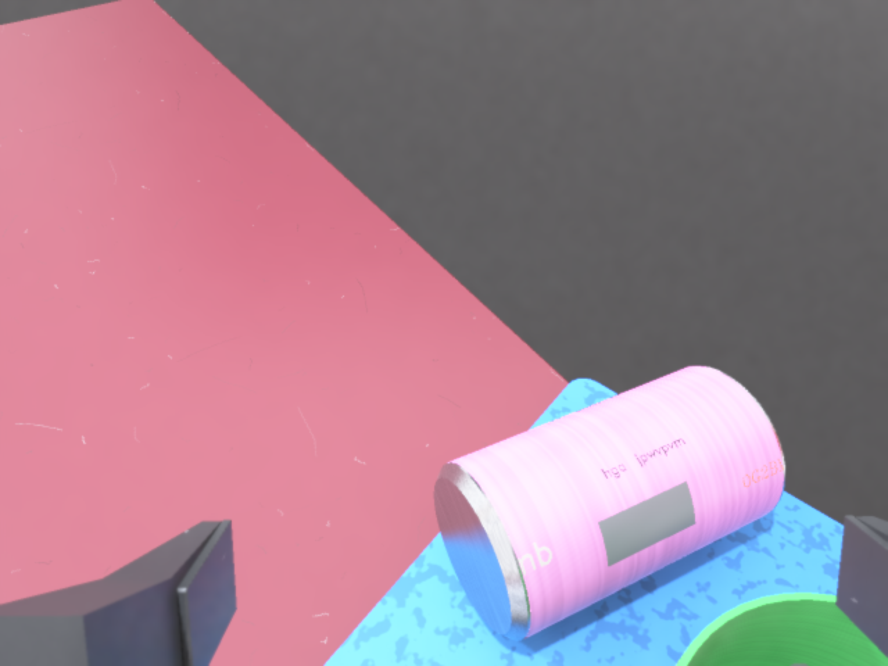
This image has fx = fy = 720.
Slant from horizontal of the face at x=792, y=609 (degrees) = 88
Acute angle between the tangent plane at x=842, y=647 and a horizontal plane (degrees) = 87
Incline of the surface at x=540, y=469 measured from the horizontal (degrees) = 7
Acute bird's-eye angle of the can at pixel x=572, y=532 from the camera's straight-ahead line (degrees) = 60
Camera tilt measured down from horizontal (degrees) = 47
